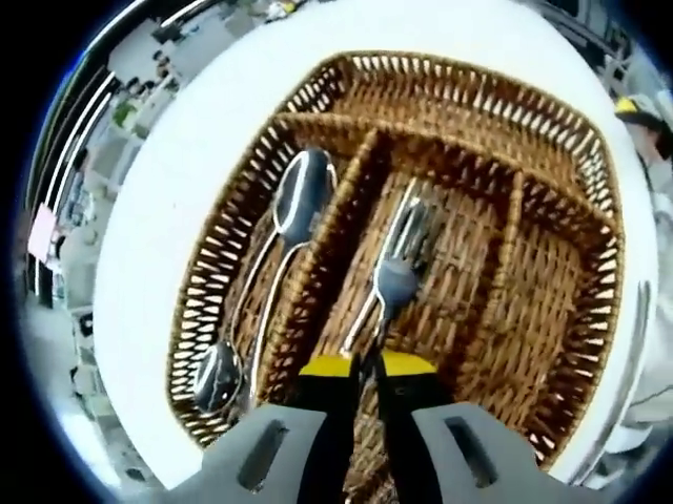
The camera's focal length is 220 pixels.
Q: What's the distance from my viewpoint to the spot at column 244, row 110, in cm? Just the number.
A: 23.2
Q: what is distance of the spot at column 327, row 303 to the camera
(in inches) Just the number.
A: 5.7
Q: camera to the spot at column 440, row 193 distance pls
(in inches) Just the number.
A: 5.6
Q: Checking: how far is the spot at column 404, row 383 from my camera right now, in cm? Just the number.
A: 7.7
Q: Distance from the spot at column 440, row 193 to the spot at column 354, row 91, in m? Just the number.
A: 0.148
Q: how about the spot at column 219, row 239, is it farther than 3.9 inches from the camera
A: yes
